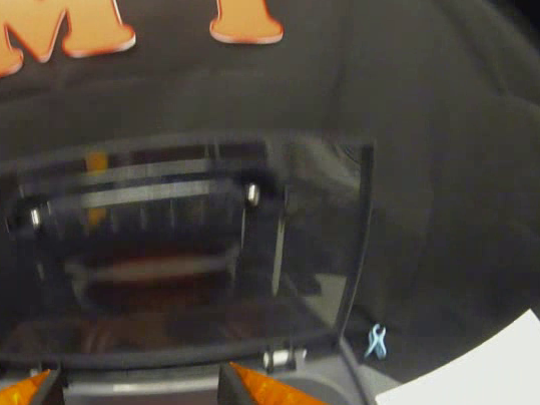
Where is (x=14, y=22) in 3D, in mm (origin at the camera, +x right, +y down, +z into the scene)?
(-487, -507, 445)

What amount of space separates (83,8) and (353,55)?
648mm

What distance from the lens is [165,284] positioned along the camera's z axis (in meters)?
0.27

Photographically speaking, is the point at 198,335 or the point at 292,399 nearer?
the point at 292,399

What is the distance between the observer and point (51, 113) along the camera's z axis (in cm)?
55.9

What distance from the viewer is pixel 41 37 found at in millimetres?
487

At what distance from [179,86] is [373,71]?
1.704 feet

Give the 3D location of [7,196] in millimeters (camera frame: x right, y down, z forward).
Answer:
(-197, -11, 188)

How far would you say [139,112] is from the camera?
62.9 centimetres

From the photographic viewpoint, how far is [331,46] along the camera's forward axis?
0.72 metres

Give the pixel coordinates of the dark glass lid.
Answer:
(139, 253)

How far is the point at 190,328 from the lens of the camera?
29.5 cm

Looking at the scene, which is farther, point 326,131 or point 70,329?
point 326,131

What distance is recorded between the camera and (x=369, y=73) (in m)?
0.77

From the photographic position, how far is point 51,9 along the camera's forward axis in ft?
1.54

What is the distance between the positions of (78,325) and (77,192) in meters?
0.15

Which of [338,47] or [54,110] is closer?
[54,110]

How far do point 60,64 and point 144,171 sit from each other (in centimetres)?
54.7
